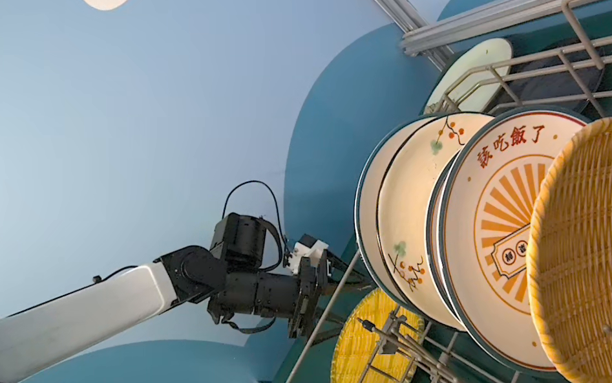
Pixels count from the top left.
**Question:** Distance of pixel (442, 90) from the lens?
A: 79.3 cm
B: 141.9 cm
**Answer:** A

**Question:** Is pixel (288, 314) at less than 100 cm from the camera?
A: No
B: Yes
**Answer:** B

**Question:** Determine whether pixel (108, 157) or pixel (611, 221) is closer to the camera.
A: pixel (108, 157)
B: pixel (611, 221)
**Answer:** B

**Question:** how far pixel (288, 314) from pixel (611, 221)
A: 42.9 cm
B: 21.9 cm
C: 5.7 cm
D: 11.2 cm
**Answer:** A

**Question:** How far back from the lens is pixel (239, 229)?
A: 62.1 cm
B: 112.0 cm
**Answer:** A

